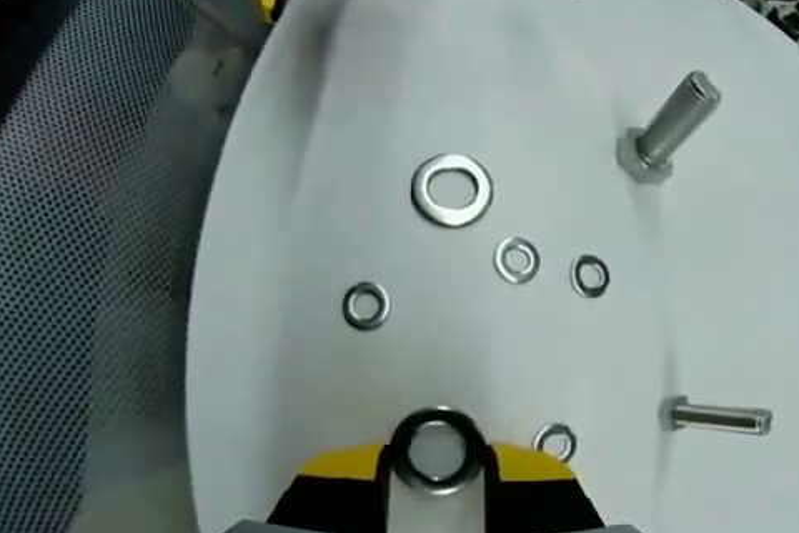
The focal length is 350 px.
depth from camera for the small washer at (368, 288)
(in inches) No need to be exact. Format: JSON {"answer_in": 6}
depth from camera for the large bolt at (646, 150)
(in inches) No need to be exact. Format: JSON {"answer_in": 5}
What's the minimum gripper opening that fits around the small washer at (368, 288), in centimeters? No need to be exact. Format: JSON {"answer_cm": 2}
